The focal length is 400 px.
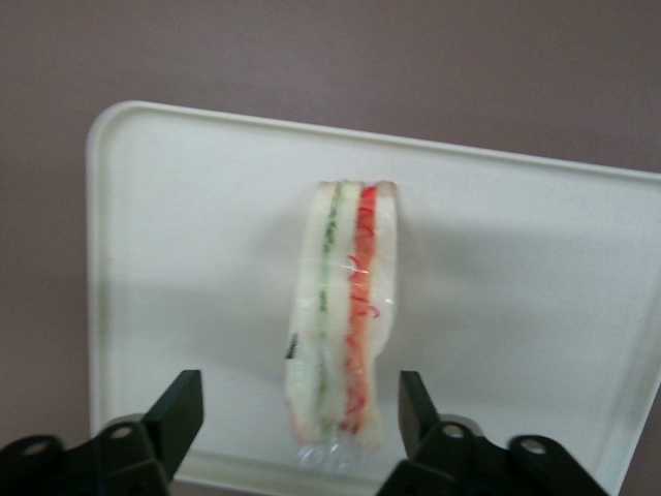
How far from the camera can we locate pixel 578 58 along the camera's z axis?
0.735ft

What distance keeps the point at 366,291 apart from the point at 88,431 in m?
0.263

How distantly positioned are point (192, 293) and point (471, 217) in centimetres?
19.1

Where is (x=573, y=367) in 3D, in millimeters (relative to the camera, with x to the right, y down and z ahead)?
(161, 76, 266)

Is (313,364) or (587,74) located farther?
(587,74)

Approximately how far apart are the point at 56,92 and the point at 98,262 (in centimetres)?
11.1

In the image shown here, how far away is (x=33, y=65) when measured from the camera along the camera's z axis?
0.249 meters

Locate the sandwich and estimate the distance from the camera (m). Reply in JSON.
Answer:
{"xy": [344, 332], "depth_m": 0.197}

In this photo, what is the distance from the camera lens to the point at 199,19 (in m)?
0.235

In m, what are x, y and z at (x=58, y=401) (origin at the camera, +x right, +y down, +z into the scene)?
(-0.211, 0.114, 0.306)

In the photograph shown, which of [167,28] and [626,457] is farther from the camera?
[626,457]

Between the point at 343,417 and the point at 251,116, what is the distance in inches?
7.06

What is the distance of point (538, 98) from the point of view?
0.756 ft

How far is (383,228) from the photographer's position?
0.693ft

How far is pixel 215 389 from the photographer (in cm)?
29.1

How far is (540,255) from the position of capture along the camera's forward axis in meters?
0.251

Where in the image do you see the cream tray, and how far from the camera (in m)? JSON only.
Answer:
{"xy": [186, 227], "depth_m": 0.264}

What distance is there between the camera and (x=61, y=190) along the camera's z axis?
0.874ft

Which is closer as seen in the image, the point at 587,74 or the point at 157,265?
the point at 587,74
